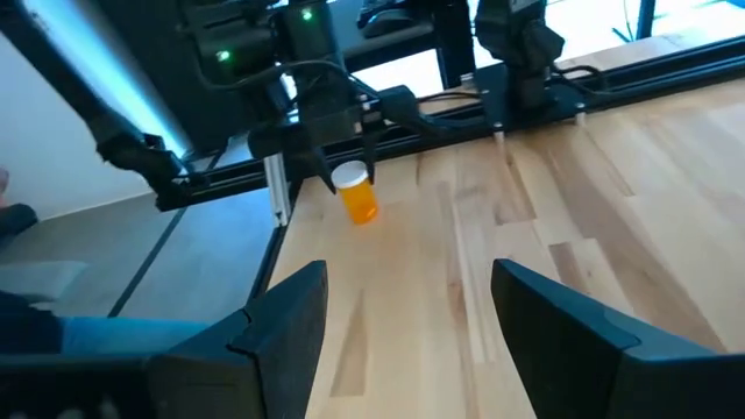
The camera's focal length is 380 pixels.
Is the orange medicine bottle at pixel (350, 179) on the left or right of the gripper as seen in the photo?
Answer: left
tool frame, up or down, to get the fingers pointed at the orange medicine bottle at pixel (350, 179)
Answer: down
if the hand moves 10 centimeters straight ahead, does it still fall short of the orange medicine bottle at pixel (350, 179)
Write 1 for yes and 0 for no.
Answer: 1
